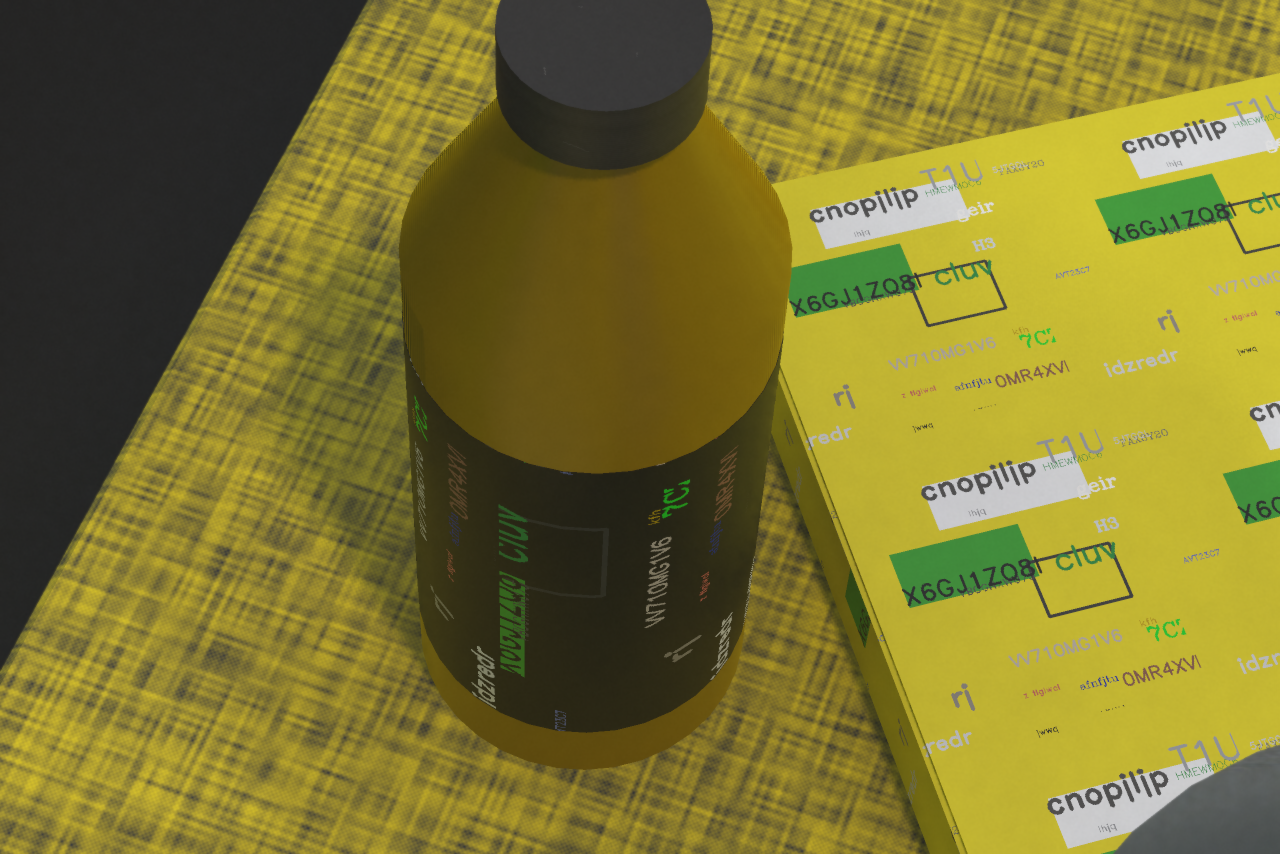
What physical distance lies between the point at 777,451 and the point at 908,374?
31 mm

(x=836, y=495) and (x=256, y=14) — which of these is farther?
(x=256, y=14)

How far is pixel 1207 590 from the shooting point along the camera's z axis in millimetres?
540

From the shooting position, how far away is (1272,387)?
1.852 ft

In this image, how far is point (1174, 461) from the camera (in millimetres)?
555

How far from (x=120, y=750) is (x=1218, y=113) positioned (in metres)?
0.250

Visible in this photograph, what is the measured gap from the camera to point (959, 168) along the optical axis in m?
0.590

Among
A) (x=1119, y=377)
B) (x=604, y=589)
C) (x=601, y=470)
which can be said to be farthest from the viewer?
(x=1119, y=377)

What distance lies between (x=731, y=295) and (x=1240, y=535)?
0.150 meters

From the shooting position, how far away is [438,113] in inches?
24.35

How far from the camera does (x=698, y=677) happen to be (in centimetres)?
52.5

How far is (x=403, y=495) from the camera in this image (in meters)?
0.568

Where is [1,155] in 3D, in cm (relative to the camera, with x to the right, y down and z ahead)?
(-33.8, -14.4, 158.0)

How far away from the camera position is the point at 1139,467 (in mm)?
554

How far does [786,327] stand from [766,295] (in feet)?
0.402

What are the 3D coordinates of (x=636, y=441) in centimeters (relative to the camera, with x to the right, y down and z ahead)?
(-0.1, 0.2, 44.7)
